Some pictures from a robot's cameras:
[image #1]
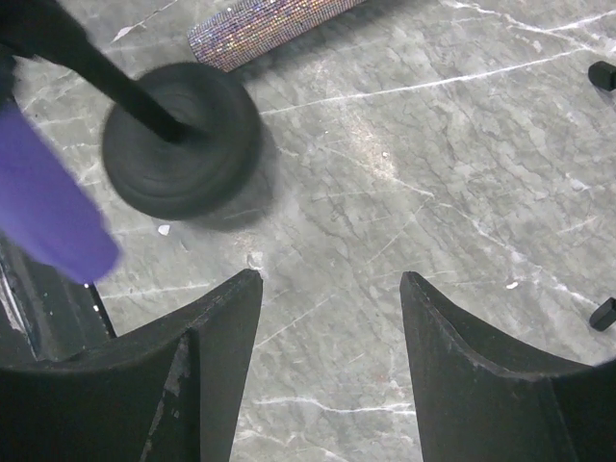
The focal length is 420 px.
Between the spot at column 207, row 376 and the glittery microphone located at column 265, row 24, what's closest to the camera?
The spot at column 207, row 376
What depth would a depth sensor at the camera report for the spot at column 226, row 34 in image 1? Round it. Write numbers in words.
Thirty-one centimetres
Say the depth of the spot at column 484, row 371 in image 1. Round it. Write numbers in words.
Six centimetres
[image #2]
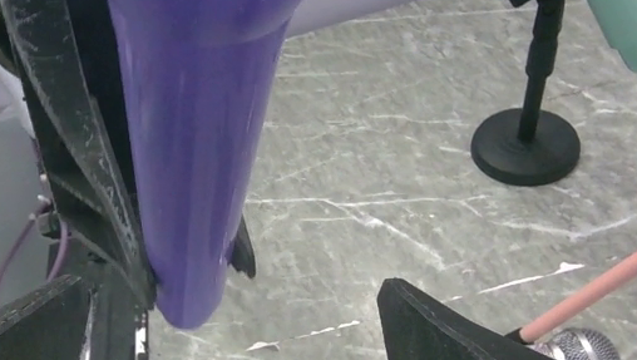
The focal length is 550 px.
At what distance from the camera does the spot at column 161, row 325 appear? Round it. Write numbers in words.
Fifty-five centimetres
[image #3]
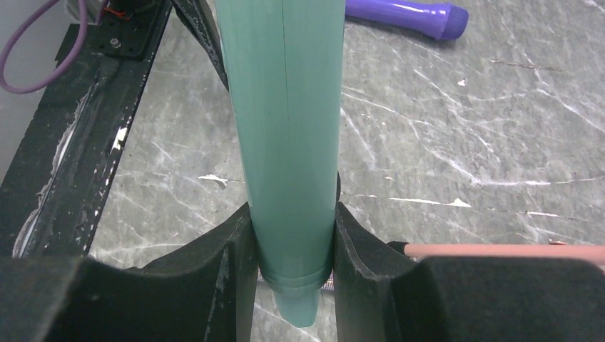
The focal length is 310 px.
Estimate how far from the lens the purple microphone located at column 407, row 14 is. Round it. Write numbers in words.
Forty-three centimetres
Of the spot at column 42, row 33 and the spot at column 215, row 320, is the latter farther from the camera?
No
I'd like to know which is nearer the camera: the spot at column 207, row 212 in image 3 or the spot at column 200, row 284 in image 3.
The spot at column 200, row 284 in image 3
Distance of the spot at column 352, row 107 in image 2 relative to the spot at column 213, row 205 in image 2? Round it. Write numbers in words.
Sixty-one centimetres
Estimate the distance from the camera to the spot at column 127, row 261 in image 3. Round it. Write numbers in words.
Thirty-four centimetres
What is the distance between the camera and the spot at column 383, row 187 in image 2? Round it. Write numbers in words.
Sixty-four centimetres
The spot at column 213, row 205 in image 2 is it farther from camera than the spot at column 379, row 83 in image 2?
No
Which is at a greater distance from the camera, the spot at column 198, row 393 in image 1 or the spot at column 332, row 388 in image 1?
The spot at column 332, row 388 in image 1
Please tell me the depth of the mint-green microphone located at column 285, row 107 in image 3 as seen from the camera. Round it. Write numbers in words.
Eight centimetres
